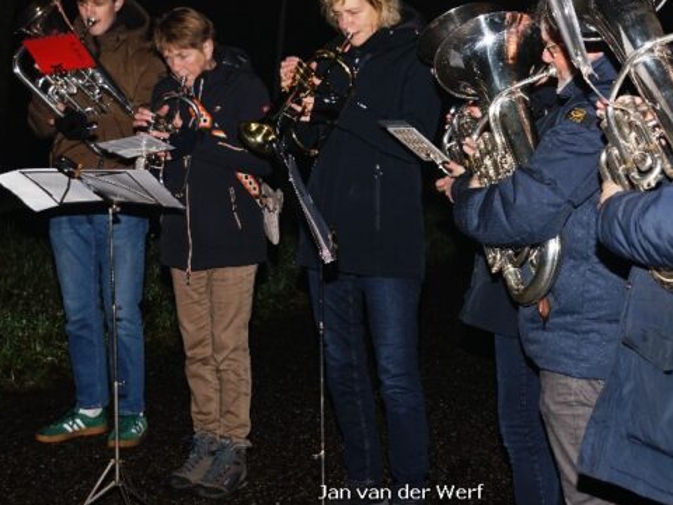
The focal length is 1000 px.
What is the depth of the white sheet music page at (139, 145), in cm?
439.8
